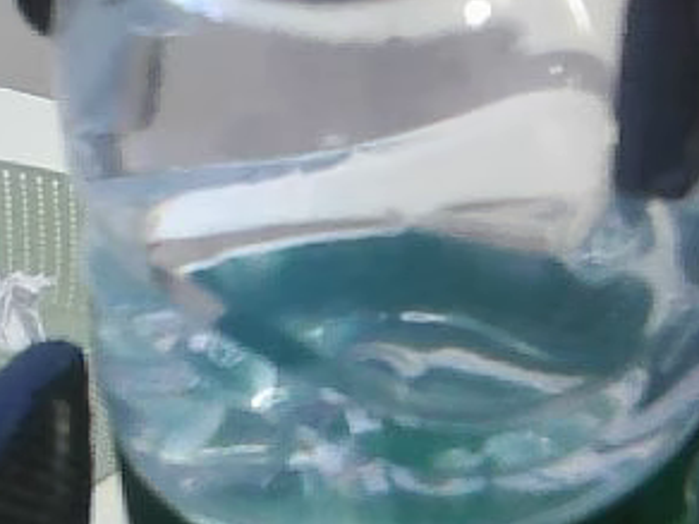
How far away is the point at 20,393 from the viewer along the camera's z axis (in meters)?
0.107

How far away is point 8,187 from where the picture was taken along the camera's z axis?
27.28 inches

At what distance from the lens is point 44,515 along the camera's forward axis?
109 mm

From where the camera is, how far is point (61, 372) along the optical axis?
0.367ft
